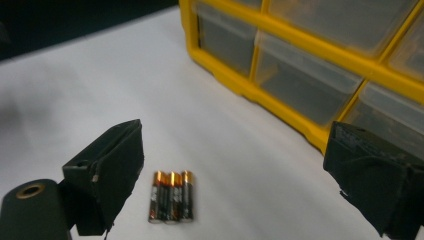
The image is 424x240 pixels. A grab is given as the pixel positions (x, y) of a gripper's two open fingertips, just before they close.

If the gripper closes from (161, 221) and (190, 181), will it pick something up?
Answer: No

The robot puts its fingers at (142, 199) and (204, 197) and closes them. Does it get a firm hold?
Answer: Yes

